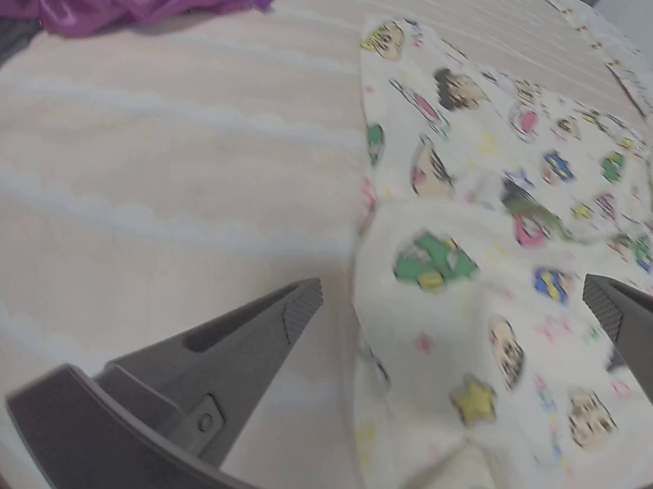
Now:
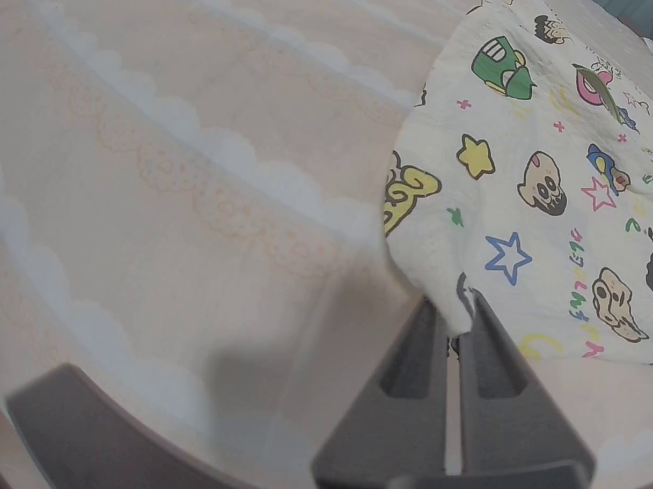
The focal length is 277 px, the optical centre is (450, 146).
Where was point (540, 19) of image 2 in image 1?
[440, 74]
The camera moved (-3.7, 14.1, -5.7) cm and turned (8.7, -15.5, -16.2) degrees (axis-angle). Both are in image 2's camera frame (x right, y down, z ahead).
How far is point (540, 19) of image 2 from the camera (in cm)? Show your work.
Same point in image 1: (440, 74)
Lens distortion: too large to triangulate
Depth by eye ~ 32.3 cm
